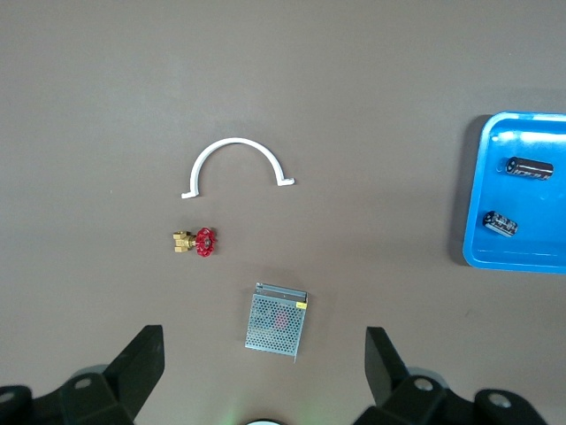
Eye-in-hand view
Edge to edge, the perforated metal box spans 4in.
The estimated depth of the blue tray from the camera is 23in.
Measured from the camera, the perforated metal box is 24in away.
